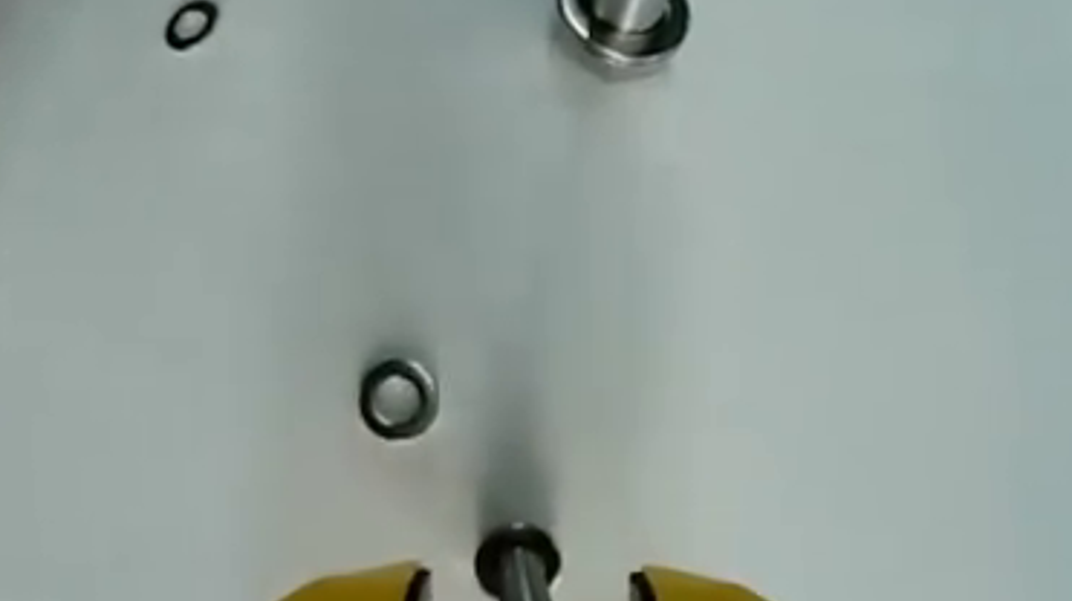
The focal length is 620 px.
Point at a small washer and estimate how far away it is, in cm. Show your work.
Location: (400, 403)
Opposite edges: (359, 400), (437, 400)
Size in the image = 437 - 359 = 78 px
Physical size: about 1.9 cm
Distance from the camera = focal length * physical size / size in the image = 620 * 1.9 / 78 = 15.1 cm
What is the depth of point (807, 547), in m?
0.139
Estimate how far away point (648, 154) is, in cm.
15.6
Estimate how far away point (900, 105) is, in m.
0.162
